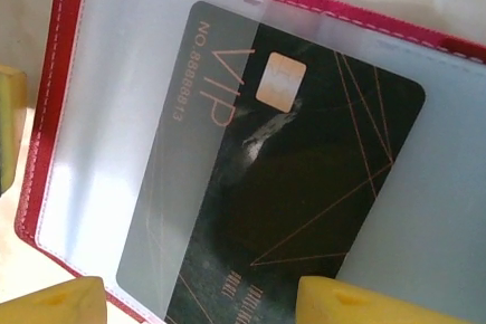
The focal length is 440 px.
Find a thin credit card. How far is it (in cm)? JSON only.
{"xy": [282, 132], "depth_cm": 10.1}
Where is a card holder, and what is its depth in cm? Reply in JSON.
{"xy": [460, 222], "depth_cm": 8.9}
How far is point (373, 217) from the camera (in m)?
0.10
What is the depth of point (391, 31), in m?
0.09
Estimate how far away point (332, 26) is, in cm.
9.5
